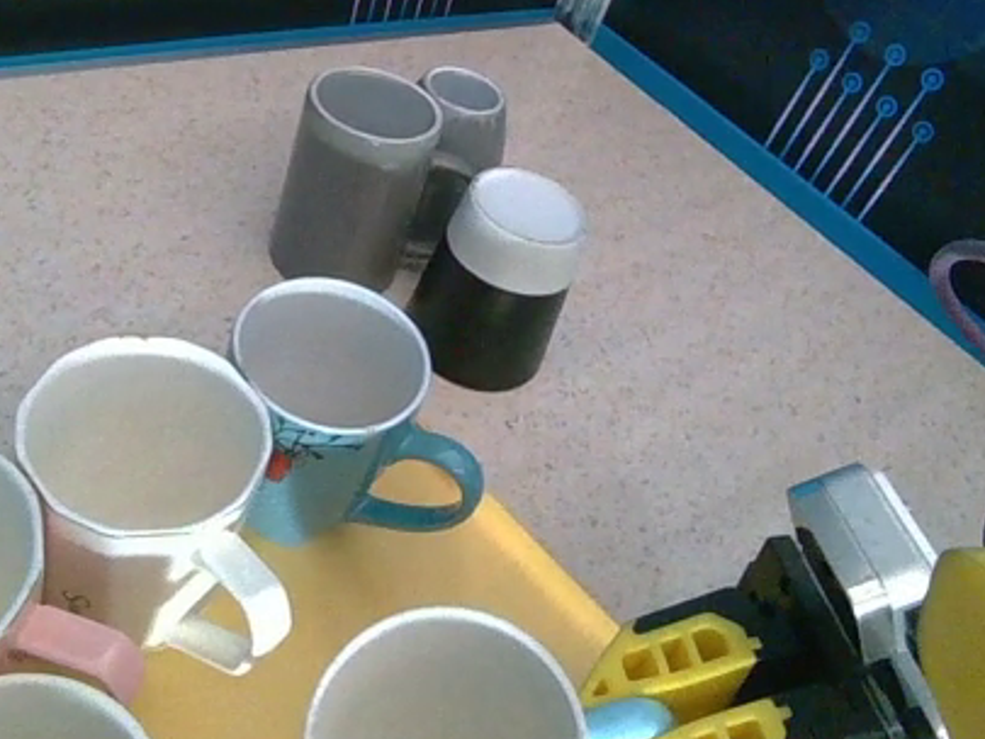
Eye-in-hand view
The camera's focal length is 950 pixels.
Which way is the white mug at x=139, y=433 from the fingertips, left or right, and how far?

11.4 cm left

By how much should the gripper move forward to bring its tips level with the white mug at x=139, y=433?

20.9 cm

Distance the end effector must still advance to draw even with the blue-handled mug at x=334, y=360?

28.4 cm

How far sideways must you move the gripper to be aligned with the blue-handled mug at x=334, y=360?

5.1 cm left

